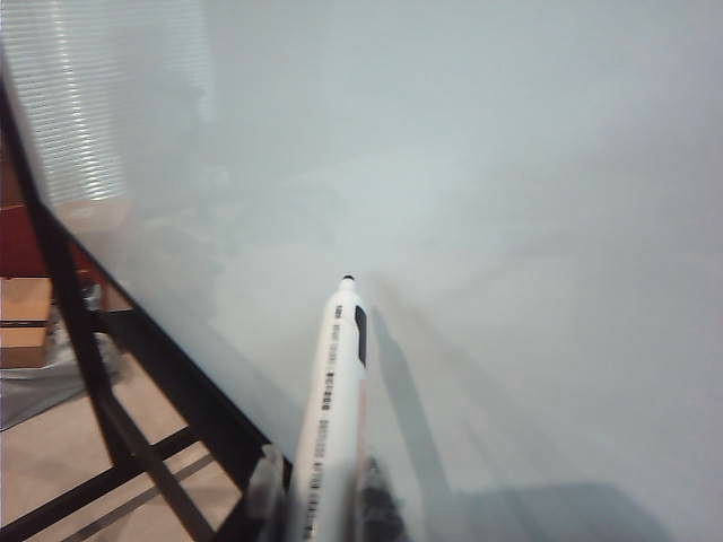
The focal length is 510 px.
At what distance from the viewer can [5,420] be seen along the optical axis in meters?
1.872

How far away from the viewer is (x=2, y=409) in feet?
6.161

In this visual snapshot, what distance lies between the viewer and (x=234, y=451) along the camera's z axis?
0.415 meters

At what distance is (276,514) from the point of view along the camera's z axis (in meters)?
0.083

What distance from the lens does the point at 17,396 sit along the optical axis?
1.916 m

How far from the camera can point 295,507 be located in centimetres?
8.7

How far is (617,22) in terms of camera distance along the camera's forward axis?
0.413 ft
